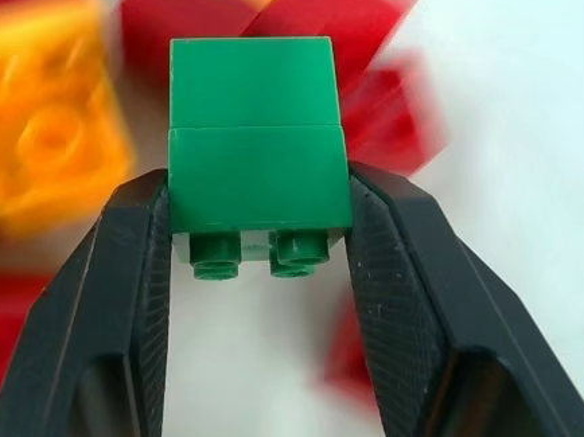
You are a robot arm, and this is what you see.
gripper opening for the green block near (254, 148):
0.03 m
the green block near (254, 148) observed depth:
0.09 m
